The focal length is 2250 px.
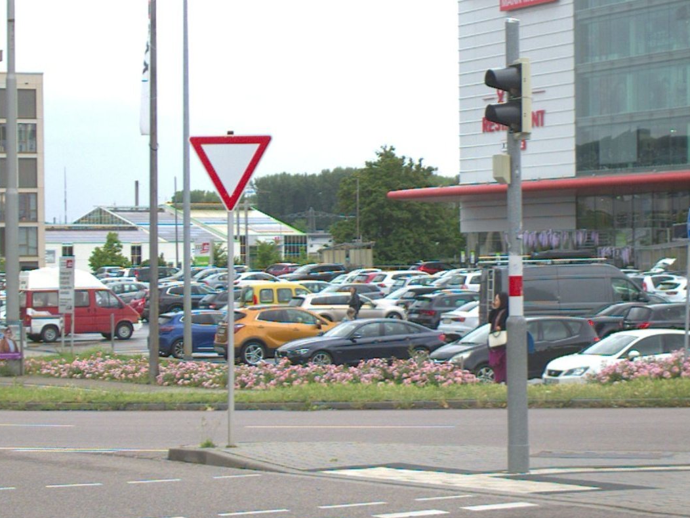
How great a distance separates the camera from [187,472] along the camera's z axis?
20366 millimetres

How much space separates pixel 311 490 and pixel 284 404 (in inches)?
659

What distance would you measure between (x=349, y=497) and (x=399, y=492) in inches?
29.0

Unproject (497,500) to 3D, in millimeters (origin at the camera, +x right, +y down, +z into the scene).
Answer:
(1069, 1687, 15849)

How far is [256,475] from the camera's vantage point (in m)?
19.6

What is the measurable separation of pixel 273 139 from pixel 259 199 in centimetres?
58

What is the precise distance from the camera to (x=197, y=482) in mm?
19014

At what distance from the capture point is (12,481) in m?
19.7

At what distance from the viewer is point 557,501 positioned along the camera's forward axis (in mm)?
15539

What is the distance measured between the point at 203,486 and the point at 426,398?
14.9m

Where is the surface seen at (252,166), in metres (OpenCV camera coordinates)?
(-0.89, -0.89, 21.60)

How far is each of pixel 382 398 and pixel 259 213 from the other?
1218 centimetres

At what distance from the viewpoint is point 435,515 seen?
14859 mm

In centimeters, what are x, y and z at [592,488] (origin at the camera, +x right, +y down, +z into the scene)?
(182, 168, 1663)

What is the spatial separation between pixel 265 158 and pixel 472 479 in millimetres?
4907

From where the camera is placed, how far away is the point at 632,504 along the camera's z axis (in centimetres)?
1497

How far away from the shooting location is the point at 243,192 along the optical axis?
70.8 feet

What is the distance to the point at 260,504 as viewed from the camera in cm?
1636
